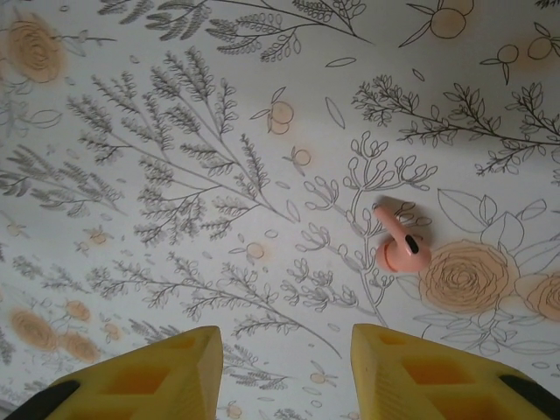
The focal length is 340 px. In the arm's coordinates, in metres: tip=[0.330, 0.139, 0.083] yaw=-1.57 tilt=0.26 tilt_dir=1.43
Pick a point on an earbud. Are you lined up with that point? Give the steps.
Earbud: at (403, 253)
Spot straight below the gripper: (323, 227)
Offset right in the picture ≈ 0.034 m
Offset up in the picture ≈ -0.001 m
Picture right, in the arm's axes = (cos(yaw), sin(yaw)) = (cos(-1.57), sin(-1.57)) = (0.001, -1.000)
Picture up, in the arm's axes = (-sin(yaw), cos(yaw)) = (1.000, 0.001)
Move = offset right × picture right + offset up × picture up = 0.034 × (0.001, -1.000) + (-0.001) × (1.000, 0.001) = (-0.001, -0.034) m
Goal = tip + move = (0.330, 0.139) + (-0.001, -0.034) = (0.329, 0.105) m
Length of the move = √((-0.001)² + (-0.034)²) = 0.034 m
Lined up (within 0.02 m)? 0.034 ≥ 0.02, so no
